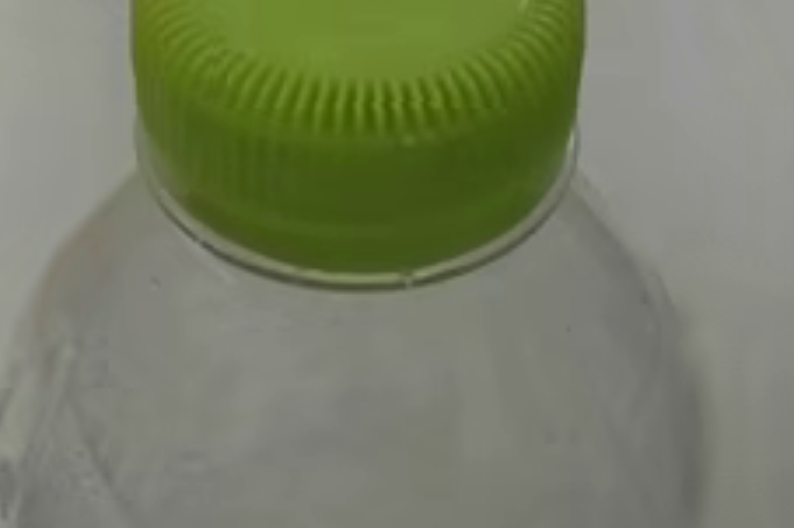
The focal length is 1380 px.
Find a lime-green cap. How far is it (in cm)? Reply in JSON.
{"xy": [358, 57], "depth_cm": 8.4}
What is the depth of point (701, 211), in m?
0.359
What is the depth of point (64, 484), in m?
0.112
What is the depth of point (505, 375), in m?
0.099
